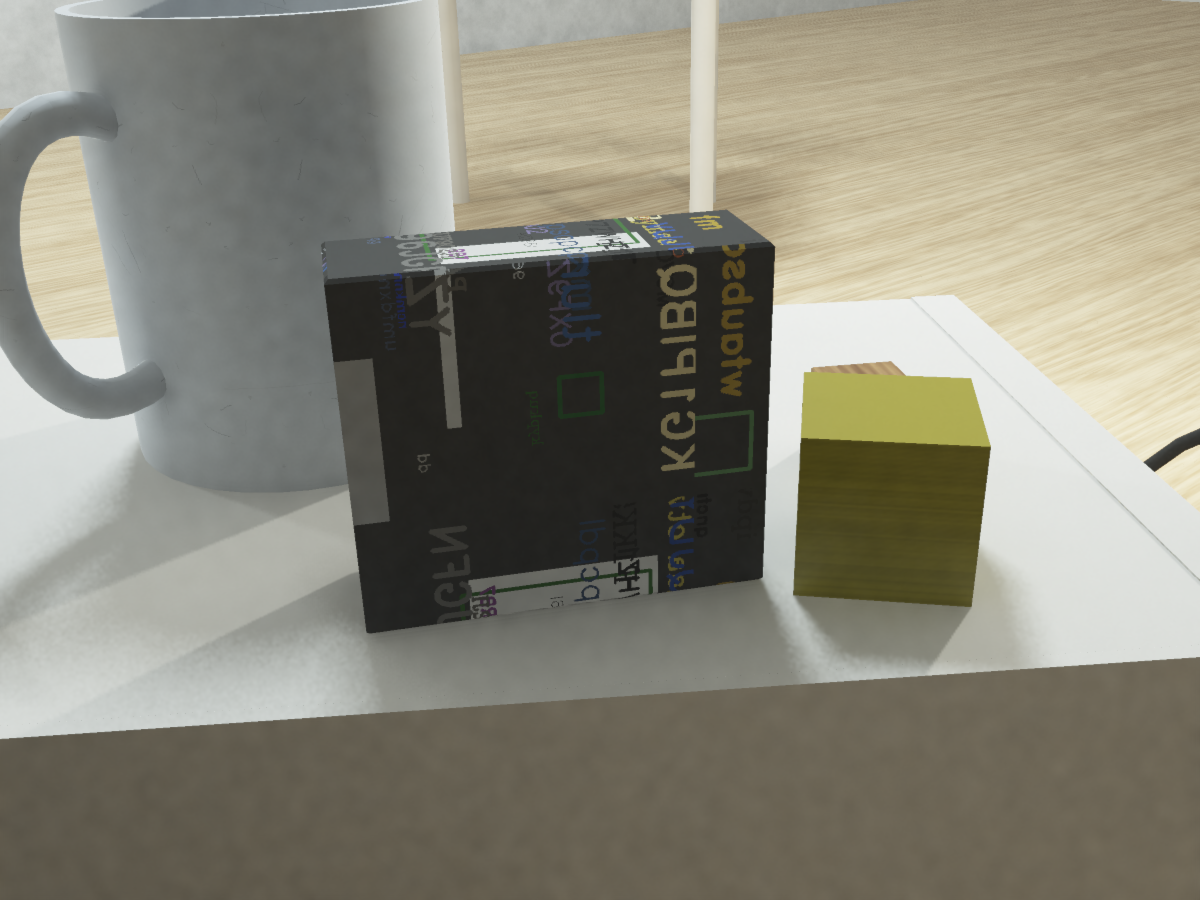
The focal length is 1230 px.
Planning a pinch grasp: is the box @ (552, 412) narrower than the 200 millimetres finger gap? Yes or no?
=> yes
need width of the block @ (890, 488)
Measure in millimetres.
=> about 37 millimetres
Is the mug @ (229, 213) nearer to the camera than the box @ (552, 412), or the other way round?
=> the box
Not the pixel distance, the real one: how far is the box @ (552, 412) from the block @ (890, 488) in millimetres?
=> about 70 millimetres
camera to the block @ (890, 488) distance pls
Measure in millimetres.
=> about 247 millimetres
